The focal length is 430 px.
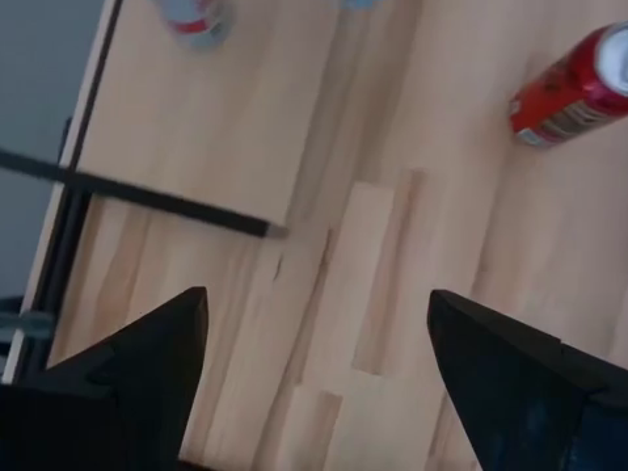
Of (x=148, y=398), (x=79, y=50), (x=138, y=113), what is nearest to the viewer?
(x=148, y=398)

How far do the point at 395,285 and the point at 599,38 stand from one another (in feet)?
0.804

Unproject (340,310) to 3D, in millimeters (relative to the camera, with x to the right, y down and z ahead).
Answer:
(25, 72, 412)

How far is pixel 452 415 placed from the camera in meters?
0.409

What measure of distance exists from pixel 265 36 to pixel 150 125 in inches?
5.12

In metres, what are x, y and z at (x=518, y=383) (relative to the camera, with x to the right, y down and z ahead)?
(0.036, 0.027, 0.077)

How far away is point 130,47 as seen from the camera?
0.375m

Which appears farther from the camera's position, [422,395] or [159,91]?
[422,395]

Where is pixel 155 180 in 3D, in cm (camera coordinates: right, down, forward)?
(-14.2, -4.9, 37.2)

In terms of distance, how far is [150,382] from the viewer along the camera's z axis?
64 mm

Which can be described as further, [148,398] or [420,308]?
[420,308]

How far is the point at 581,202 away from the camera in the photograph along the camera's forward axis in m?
0.416

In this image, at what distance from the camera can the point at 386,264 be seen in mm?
414

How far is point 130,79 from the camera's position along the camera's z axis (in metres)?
0.374

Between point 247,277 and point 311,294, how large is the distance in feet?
0.213

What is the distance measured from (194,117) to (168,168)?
0.051 metres

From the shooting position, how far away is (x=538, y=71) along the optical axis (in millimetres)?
420

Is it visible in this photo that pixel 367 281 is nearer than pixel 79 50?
Yes

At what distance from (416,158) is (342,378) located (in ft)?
0.736

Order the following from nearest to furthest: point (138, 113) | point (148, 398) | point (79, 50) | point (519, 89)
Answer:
point (148, 398), point (138, 113), point (519, 89), point (79, 50)

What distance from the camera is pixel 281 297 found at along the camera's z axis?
16.24 inches

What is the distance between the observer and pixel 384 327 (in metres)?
0.412

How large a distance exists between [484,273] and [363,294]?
117 millimetres
